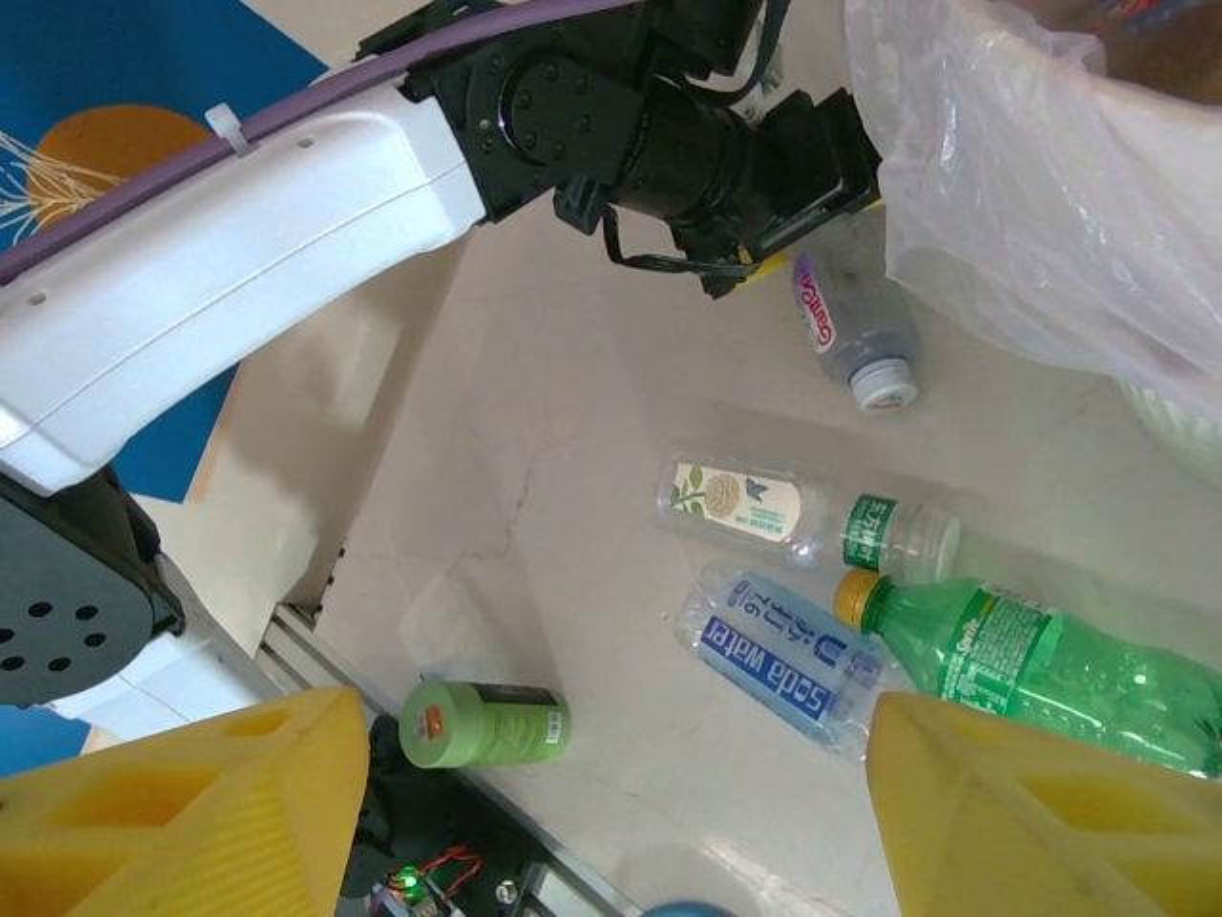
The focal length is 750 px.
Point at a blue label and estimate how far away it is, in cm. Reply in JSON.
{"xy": [795, 688], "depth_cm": 36.6}
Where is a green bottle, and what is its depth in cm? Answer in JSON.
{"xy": [978, 644], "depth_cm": 32.1}
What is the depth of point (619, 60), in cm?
27.9
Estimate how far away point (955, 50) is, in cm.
14.3
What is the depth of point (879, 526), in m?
0.378
